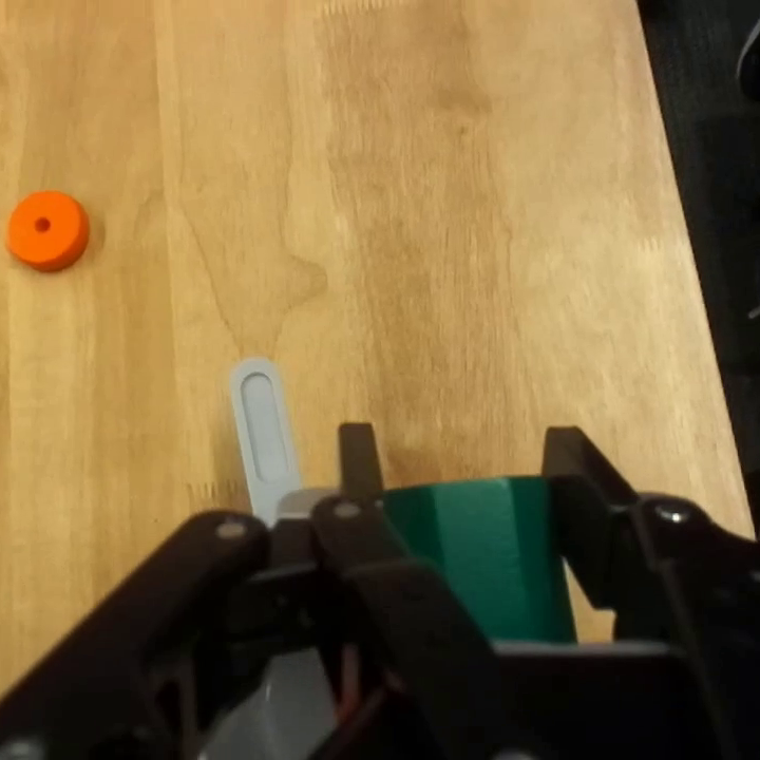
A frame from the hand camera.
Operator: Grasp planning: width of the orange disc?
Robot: roughly 3.9 cm
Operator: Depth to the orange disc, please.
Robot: roughly 35.7 cm
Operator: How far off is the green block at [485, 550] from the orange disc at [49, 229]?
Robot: roughly 27.9 cm
